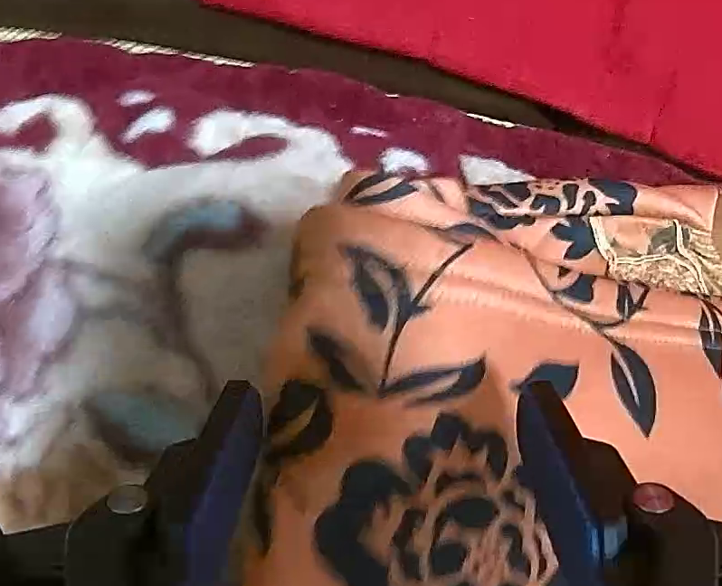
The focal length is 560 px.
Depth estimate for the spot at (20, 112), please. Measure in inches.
8.1 inches.
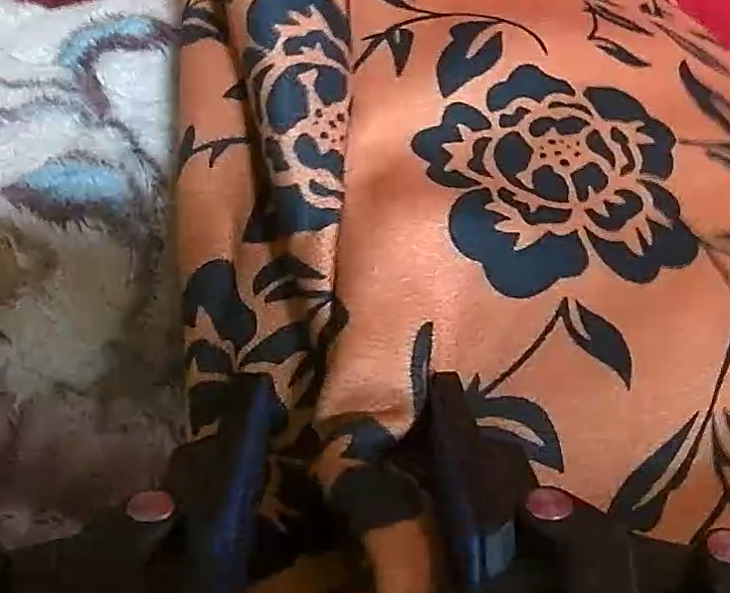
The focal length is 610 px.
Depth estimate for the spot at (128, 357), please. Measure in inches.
5.1 inches.
